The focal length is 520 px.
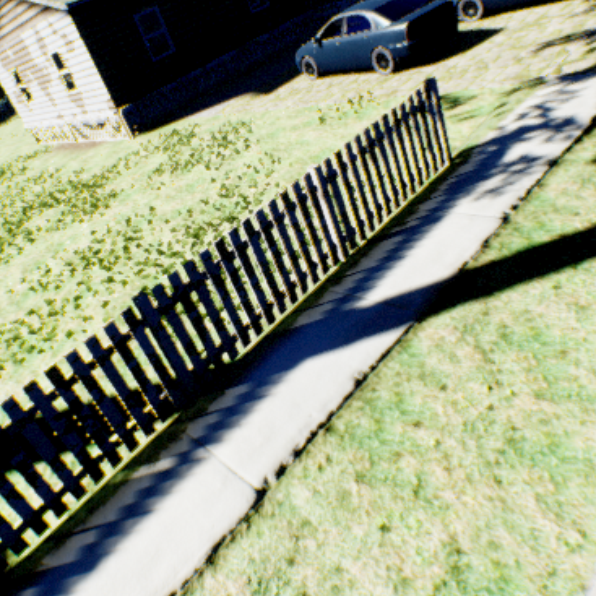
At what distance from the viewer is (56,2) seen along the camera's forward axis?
44.8ft

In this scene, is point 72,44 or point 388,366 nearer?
point 388,366

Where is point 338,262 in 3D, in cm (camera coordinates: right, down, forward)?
(47, -46, 640)

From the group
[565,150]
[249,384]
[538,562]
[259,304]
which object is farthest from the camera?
[565,150]

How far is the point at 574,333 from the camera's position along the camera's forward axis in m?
4.41

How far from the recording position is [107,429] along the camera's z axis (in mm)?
5351

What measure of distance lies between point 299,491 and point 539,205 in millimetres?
4123

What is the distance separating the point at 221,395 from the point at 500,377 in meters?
2.46

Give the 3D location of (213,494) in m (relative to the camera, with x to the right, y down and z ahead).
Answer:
(-0.68, 1.52, 4.20)

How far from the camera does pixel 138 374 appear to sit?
4743 mm

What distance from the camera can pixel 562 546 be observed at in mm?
3229

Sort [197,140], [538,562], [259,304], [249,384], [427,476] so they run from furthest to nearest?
1. [197,140]
2. [259,304]
3. [249,384]
4. [427,476]
5. [538,562]

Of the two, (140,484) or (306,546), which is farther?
(140,484)

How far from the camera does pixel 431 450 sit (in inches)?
155

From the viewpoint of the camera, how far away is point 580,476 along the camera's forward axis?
11.5 ft

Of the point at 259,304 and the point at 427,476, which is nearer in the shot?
the point at 427,476

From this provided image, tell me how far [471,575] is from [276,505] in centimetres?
134

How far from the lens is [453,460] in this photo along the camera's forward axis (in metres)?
3.84

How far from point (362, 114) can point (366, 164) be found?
513cm

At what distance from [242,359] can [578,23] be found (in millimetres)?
10760

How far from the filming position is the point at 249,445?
14.7ft

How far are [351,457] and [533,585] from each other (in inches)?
53.3

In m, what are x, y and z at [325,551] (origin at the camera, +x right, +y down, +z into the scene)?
(0.16, 1.62, 3.59)
